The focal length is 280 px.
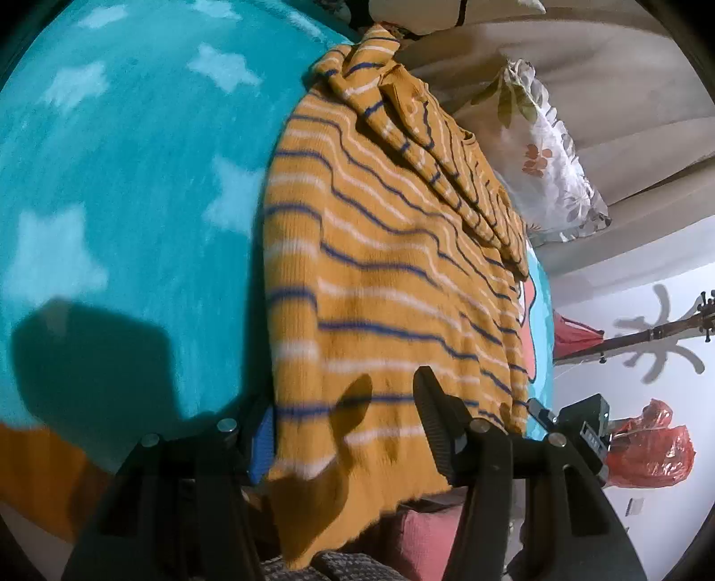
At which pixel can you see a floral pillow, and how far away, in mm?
[549, 152], 368 mm

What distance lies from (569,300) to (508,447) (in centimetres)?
122.6

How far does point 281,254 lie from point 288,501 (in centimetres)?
10.4

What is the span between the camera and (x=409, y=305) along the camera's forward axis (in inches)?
6.35

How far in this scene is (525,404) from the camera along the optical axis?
0.28 metres

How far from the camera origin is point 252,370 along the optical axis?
11.1 cm

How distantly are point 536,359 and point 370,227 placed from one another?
46.6 cm

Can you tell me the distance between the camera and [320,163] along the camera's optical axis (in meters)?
0.13

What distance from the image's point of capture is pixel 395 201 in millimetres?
202

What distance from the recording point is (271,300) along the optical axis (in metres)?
0.11

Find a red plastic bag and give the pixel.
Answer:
(648, 447)

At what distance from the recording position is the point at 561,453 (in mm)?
56

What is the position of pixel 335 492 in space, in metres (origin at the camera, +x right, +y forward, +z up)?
(-0.008, 0.100, -0.084)

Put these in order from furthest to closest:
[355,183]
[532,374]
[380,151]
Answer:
[532,374], [380,151], [355,183]

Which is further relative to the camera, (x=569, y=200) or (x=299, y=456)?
(x=569, y=200)

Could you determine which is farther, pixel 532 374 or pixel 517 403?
pixel 532 374

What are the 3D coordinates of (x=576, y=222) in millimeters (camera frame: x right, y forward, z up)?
(557, 498, 199)

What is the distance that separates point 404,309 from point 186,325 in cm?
11.5

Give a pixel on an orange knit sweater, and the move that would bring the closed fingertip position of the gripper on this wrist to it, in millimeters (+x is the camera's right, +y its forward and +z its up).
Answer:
(384, 277), offset (18, 28, 49)

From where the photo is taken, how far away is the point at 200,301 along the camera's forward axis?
0.10m
